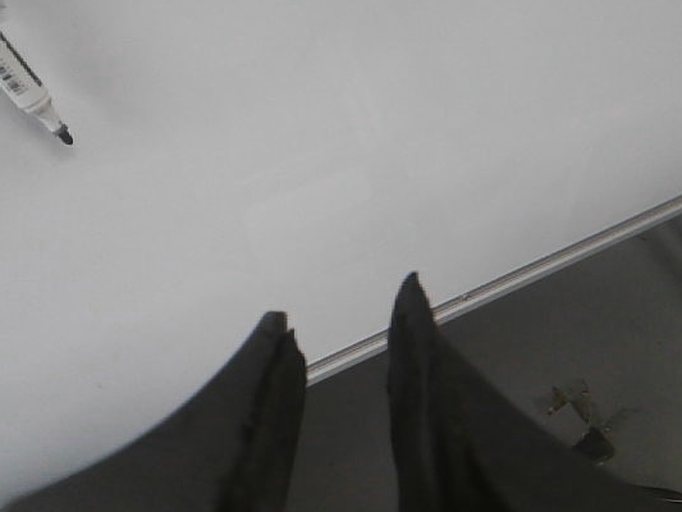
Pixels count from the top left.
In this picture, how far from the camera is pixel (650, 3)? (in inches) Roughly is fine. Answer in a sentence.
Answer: Pixel (650, 3) appears at a camera distance of 15 inches.
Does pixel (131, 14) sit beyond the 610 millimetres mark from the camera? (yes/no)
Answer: No.
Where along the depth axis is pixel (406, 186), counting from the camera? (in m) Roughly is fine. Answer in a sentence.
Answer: The depth of pixel (406, 186) is 0.39 metres.
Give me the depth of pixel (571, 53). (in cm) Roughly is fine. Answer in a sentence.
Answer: Pixel (571, 53) lies at roughly 38 centimetres from the camera.
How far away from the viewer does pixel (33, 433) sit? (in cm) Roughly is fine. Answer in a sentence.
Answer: The camera sees pixel (33, 433) at a depth of 40 centimetres.
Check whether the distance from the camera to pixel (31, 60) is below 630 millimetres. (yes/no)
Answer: Yes.
